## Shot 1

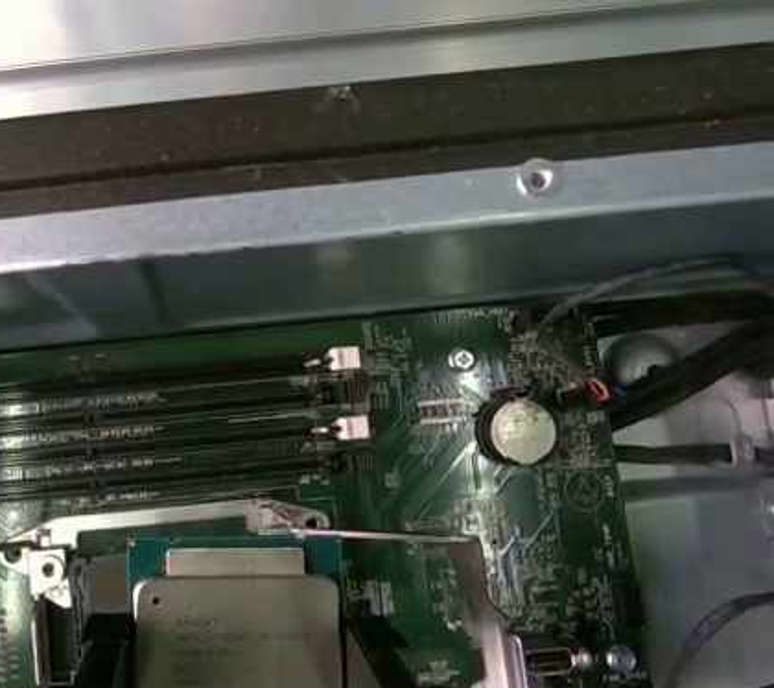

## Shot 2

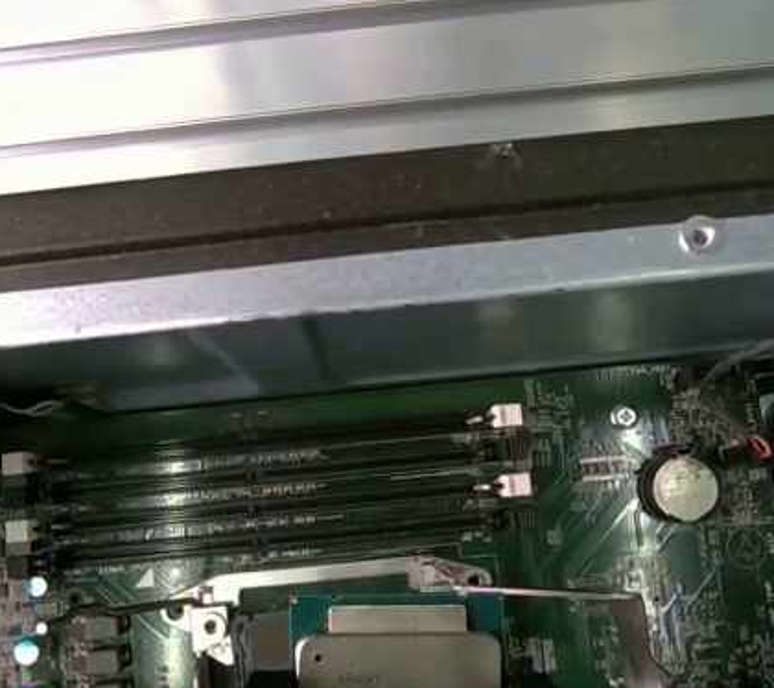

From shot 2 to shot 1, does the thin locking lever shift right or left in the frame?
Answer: left
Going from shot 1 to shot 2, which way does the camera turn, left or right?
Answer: left
